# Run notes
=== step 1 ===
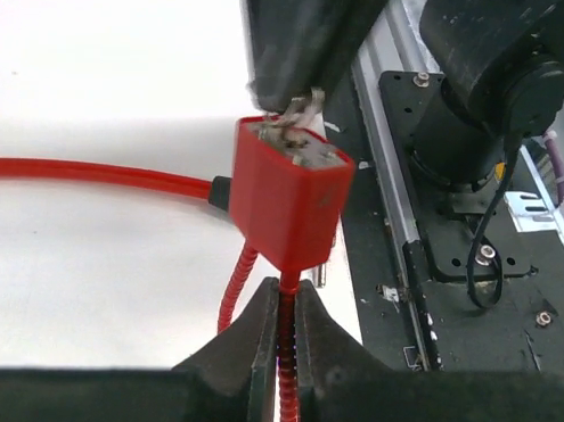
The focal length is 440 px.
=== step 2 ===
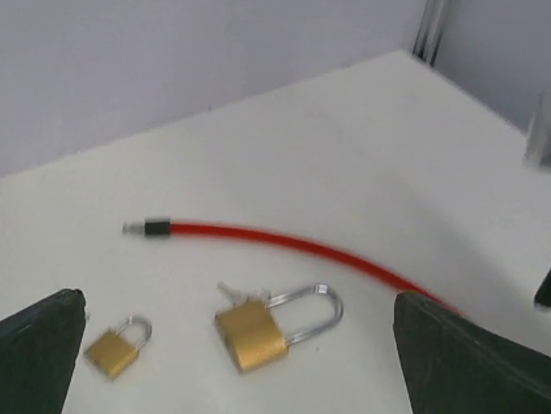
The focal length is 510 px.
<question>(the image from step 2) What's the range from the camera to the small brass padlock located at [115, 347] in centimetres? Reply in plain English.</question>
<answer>It's roughly 42.2 cm from the lens.</answer>
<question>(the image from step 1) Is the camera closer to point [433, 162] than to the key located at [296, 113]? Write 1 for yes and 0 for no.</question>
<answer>0</answer>
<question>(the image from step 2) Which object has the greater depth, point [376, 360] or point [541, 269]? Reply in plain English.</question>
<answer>It's point [541, 269].</answer>
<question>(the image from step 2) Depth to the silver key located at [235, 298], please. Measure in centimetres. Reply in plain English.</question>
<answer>Depth: 47.4 cm.</answer>
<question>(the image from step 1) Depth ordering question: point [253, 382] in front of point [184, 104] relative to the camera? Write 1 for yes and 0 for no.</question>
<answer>1</answer>
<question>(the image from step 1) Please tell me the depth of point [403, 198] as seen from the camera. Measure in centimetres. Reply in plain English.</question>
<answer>Its depth is about 32.2 cm.</answer>
